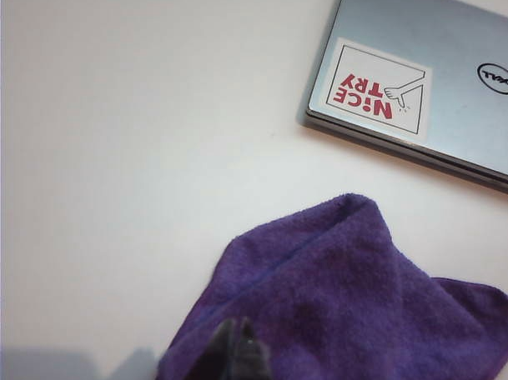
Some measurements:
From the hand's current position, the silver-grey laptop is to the right.
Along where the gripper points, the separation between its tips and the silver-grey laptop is 0.28 metres.
